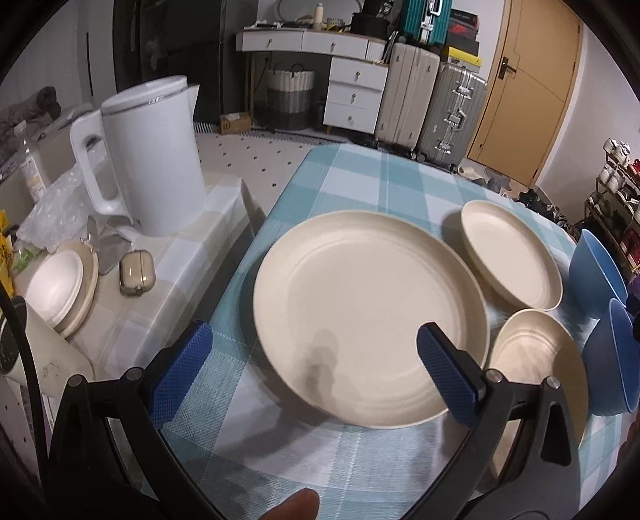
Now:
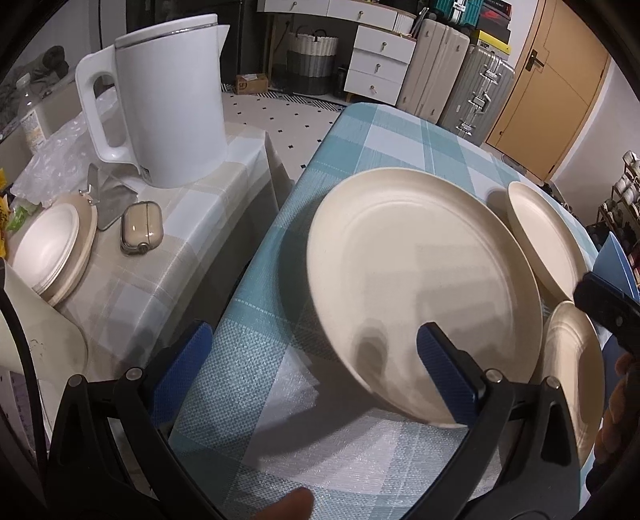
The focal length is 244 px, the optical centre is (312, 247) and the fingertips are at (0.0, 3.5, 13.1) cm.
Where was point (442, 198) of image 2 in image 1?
[389, 232]
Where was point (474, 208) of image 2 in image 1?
[420, 237]
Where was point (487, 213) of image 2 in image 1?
[432, 240]
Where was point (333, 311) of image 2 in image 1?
[277, 342]
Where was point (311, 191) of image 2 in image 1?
[268, 239]
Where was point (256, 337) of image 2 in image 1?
[222, 356]
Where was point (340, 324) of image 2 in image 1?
[284, 352]
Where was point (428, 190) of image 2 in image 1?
[374, 226]
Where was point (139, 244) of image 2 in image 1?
[136, 287]
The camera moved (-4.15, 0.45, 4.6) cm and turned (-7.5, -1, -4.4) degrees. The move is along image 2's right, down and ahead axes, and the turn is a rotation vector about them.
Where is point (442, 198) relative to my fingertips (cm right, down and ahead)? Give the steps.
Same point in image 1: (389, 232)
Lens distortion: too large to triangulate
Depth by eye ≈ 23.1 cm
Right of the camera ≈ 14.0 cm
Down from the camera ≈ -5.3 cm
From the fingertips = (right, down, depth) - fingertips = (14.0, -5.3, 23.1) - (0.0, 3.5, 13.1) = (14.0, -8.8, 10.0) cm
If I closed now, would that point be between the fingertips? no
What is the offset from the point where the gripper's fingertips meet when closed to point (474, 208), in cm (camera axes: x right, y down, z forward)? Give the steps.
Same point in image 1: (420, 237)
Lens distortion: too large to triangulate
Depth by eye ≈ 22.2 cm
Right of the camera ≈ 17.8 cm
Down from the camera ≈ -4.3 cm
From the fingertips = (right, down, depth) - fingertips = (17.8, -4.3, 22.2) - (0.0, 3.5, 13.1) = (17.8, -7.8, 9.1) cm
If I closed now, would that point be between the fingertips? no
